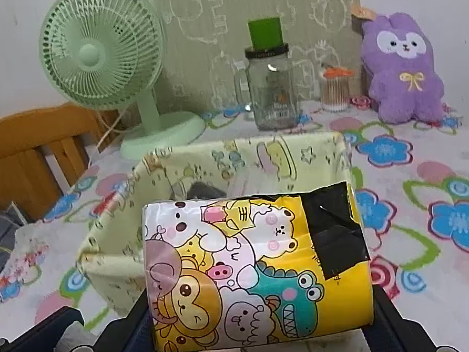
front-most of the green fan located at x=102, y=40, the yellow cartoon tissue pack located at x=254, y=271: yellow cartoon tissue pack
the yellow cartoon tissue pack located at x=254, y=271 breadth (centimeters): 4.8
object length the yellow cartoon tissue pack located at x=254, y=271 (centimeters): 7.3
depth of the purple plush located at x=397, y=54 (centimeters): 46.8
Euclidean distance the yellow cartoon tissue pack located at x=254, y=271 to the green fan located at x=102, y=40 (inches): 17.3
